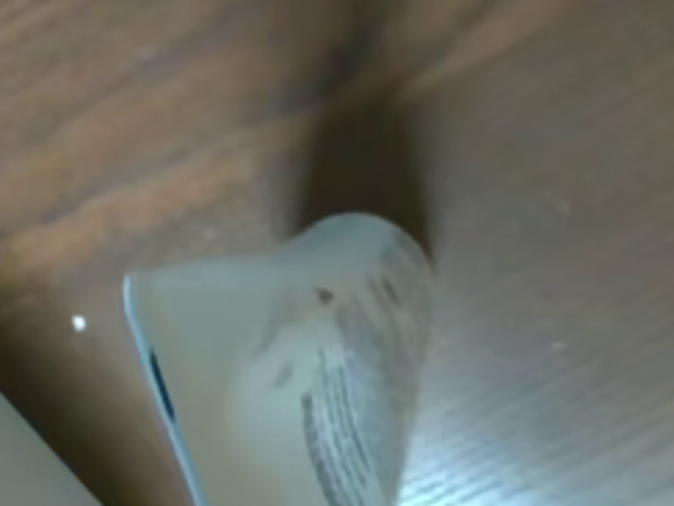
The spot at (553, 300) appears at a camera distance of 0.303 m.
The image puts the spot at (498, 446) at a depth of 0.312 m.
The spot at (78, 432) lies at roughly 0.328 m from the camera.
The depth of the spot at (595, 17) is 0.290 m.
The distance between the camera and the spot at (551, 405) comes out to 0.308 m.
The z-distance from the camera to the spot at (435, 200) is 0.303 m.
